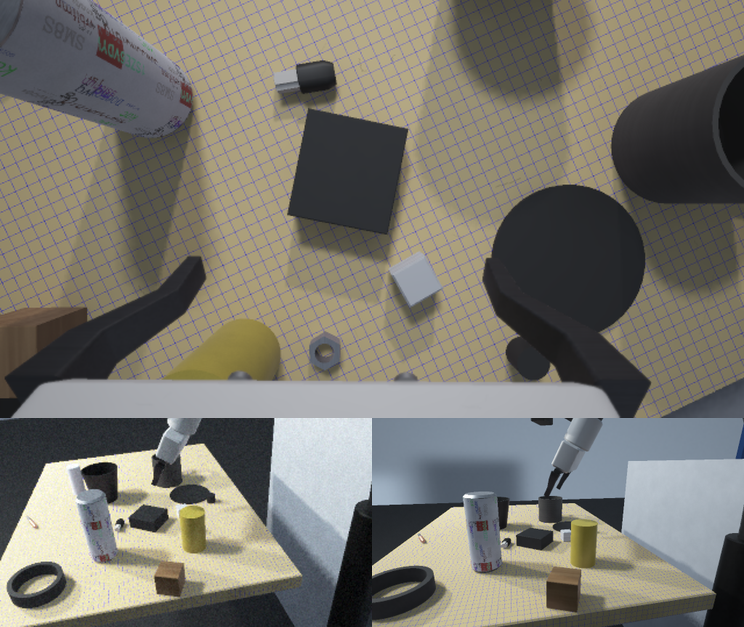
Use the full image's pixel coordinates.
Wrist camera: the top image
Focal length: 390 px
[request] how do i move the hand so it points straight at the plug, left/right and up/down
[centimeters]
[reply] You'd go 3.2 cm left and 4.0 cm up.
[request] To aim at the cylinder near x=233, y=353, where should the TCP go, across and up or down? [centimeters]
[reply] 6.3 cm left and 8.0 cm down in the gripper's own frame.
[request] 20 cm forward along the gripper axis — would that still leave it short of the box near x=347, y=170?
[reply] No
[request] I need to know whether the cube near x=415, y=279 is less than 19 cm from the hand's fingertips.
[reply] Yes
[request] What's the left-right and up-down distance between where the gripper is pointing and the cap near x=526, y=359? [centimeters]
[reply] Move 10.7 cm right and 11.5 cm down.
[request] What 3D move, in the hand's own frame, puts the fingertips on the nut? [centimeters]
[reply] You'd move 2.1 cm left, 12.4 cm down and 6.7 cm forward.
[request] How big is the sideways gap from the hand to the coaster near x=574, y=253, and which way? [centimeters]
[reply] Should be 14.4 cm right.
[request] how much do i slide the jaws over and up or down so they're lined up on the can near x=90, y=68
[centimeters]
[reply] I'd say 10.7 cm left and 5.8 cm up.
